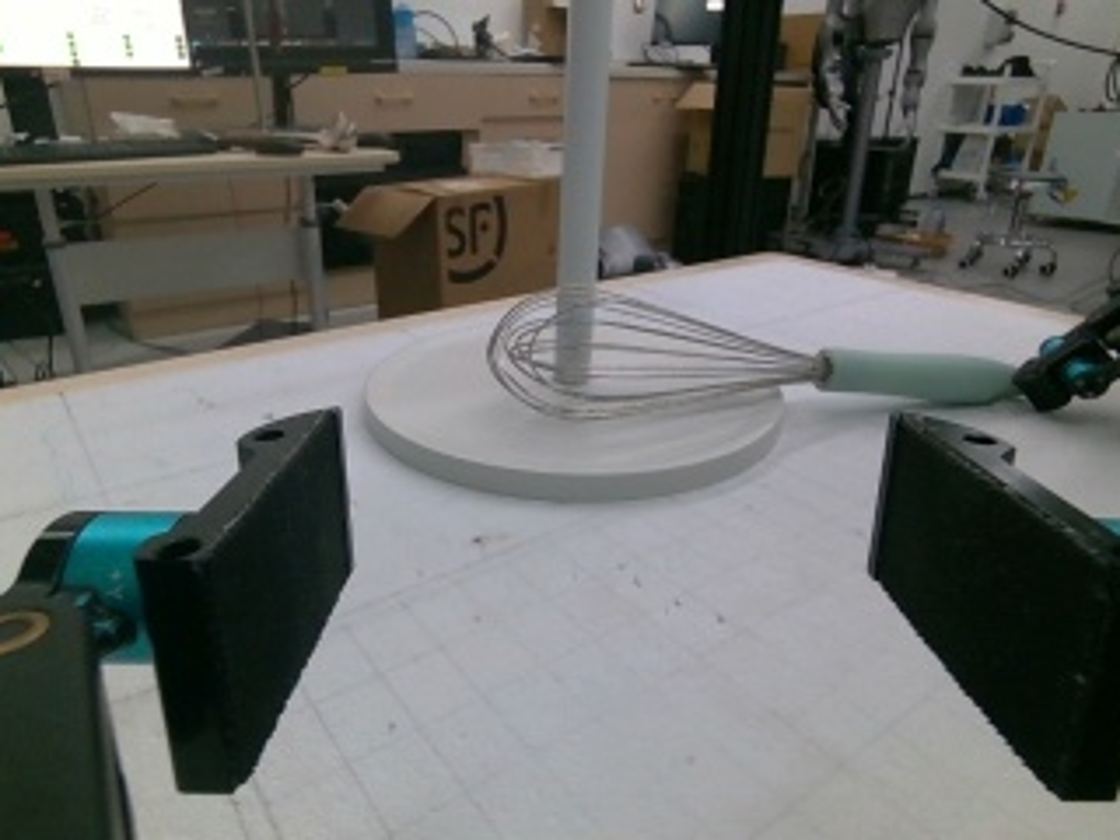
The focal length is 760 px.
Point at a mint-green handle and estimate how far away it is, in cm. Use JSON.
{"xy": [957, 379], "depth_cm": 39.0}
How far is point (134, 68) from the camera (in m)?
1.56
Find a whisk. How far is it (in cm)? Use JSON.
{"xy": [670, 362], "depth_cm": 41.9}
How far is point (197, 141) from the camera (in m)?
1.58
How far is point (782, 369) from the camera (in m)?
0.39
